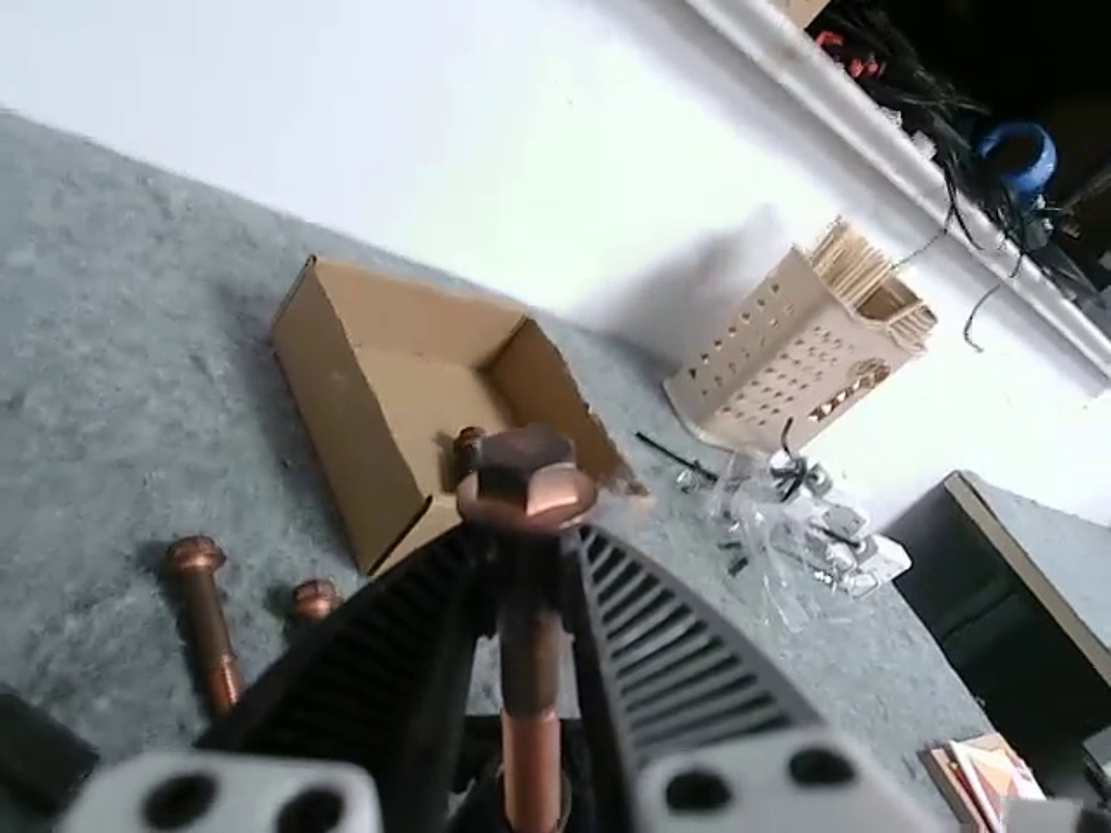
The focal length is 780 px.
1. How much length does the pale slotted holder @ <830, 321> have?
20.8 centimetres, roughly.
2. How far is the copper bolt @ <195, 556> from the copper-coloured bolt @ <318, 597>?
4.4 centimetres or so.
